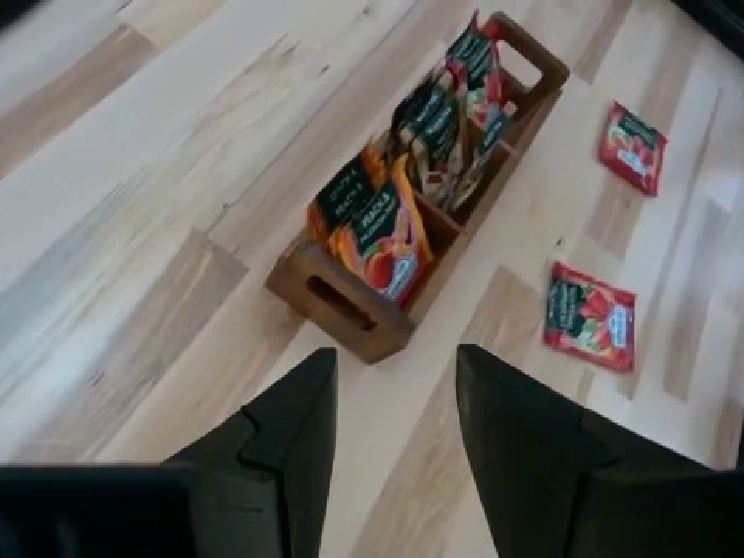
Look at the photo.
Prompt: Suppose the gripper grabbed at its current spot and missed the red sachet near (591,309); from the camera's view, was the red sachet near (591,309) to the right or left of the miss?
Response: right

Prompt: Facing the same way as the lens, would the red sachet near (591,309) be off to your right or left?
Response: right

